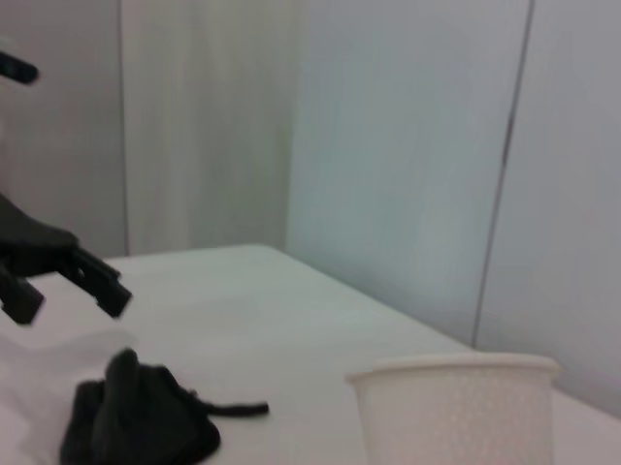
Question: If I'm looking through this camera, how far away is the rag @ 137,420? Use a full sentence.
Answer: The rag @ 137,420 lies at roughly 38.4cm from the camera.

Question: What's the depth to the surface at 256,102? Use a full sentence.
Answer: In camera coordinates, the surface at 256,102 has a depth of 122.3cm.

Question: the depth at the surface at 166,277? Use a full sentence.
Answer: In camera coordinates, the surface at 166,277 has a depth of 71.3cm.

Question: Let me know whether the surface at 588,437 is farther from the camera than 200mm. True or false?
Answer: True

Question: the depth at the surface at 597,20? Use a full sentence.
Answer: The range from the camera to the surface at 597,20 is 48.6cm.

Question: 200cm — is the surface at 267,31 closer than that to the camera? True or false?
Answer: True

